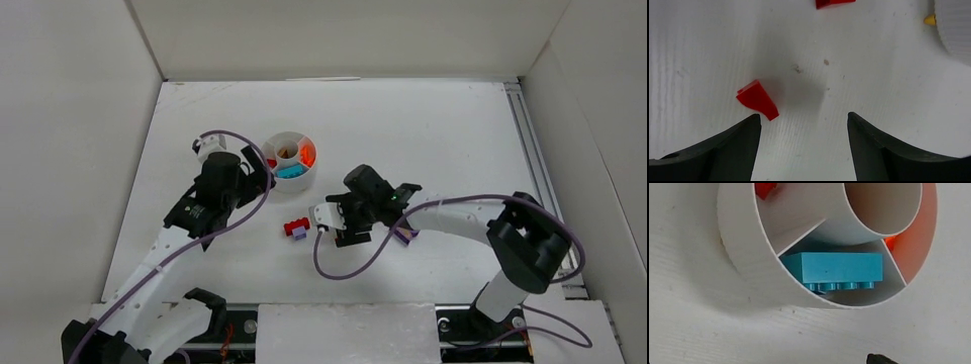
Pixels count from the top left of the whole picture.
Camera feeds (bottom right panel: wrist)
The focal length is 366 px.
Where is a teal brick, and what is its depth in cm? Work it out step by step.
Location: (832, 269)
Edges: (832, 252), (832, 290)
Span in pixels = 290 - 252 = 38 px
Real span ≈ 2.4 cm
Distance from the camera = focal length · real span / span in pixels = 366 · 2.4 / 38 = 23.1 cm
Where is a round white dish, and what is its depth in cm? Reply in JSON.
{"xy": [738, 233], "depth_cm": 23.3}
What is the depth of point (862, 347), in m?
0.361
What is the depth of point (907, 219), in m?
0.227
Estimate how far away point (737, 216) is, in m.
0.228
